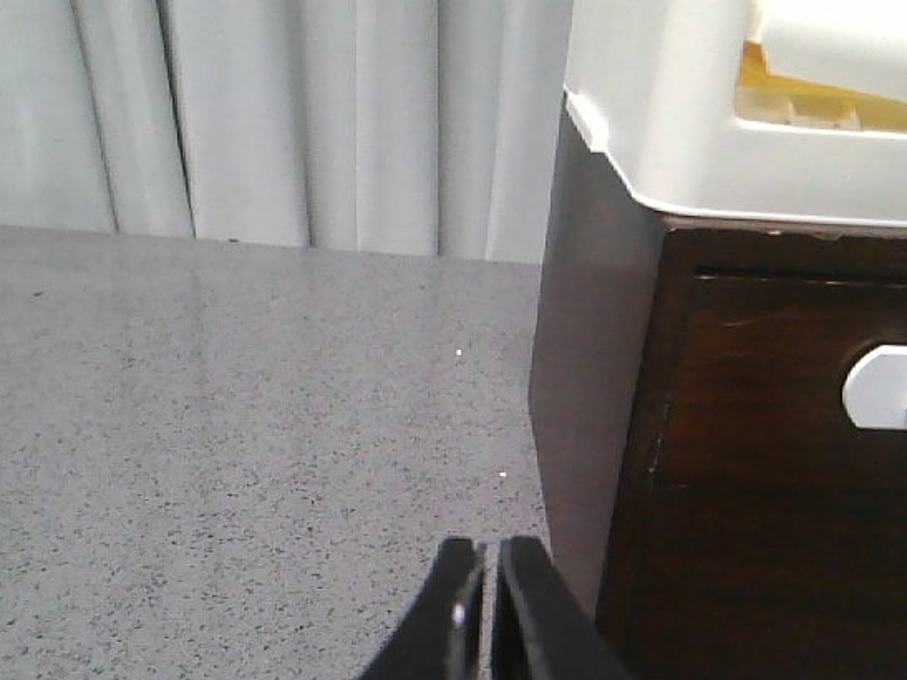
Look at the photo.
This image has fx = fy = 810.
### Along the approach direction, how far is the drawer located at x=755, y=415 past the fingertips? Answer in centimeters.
Something like 15.0 cm.

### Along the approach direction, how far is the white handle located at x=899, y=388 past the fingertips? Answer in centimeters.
Something like 14.5 cm.

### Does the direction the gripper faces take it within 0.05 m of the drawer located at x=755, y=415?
No

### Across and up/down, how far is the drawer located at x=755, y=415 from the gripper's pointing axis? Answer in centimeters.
It's 8.9 cm right and 3.9 cm down in the gripper's frame.

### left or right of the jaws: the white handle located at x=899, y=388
The answer is right.

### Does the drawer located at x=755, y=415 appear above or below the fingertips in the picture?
The drawer located at x=755, y=415 appears above the fingertips in the picture.

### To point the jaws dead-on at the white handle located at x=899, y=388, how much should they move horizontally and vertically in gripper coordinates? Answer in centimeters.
You'd move 13.2 cm right and 2.8 cm down.

